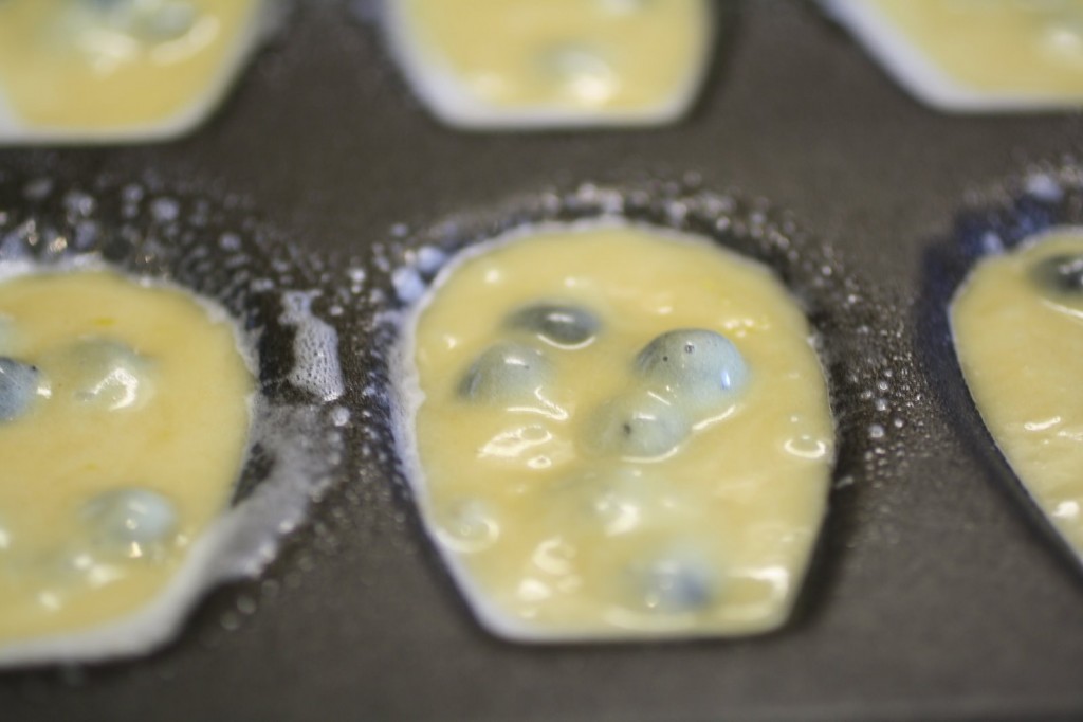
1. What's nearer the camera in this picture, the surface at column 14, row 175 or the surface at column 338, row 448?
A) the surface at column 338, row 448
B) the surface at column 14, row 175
A)
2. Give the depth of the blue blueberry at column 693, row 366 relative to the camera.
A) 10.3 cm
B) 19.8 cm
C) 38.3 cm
B)
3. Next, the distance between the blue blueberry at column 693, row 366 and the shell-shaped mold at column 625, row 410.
0.8 cm.
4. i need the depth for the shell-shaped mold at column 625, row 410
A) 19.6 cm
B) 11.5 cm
A)
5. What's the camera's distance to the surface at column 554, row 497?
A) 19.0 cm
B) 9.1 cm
A)
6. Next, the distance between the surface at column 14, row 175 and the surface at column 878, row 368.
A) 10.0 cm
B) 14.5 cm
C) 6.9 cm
A)
